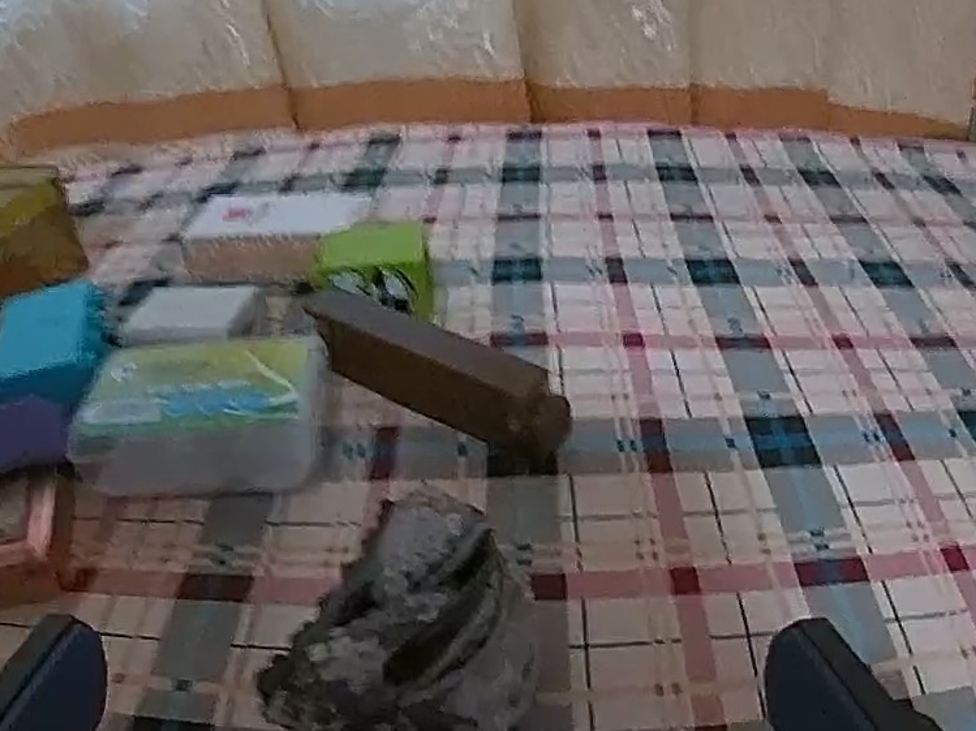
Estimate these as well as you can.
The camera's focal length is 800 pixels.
true width of the brown bar: 1.1 inches
true distance the green cube at <383, 262> to the brown bar at <499, 396>: 3.1 inches
the brown bar depth: 9.1 inches
